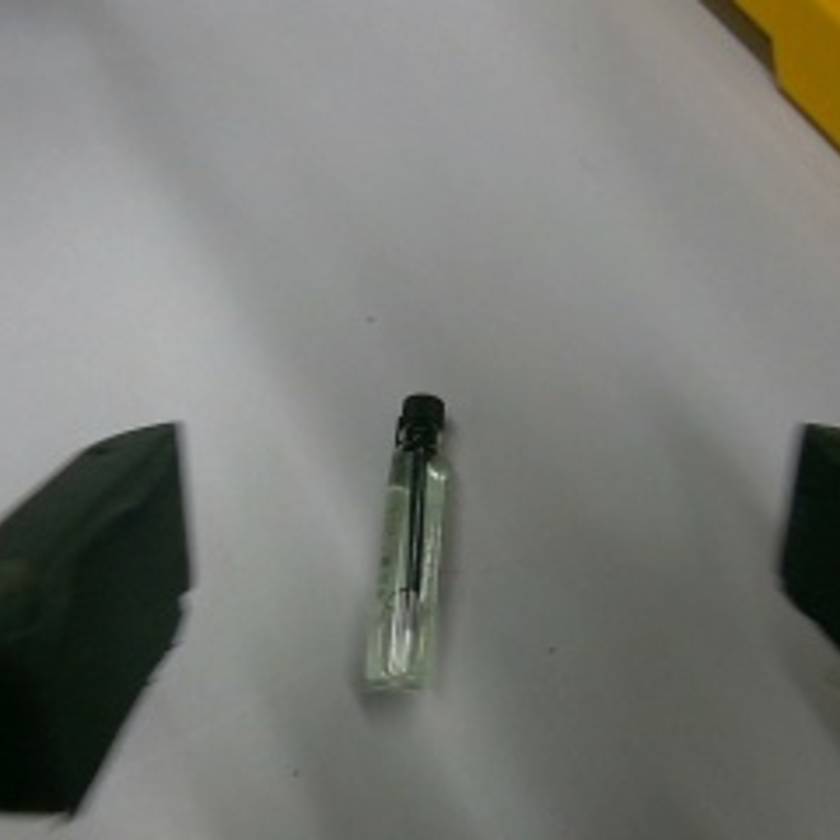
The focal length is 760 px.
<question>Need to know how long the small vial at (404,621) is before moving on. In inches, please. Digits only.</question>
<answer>2.1</answer>
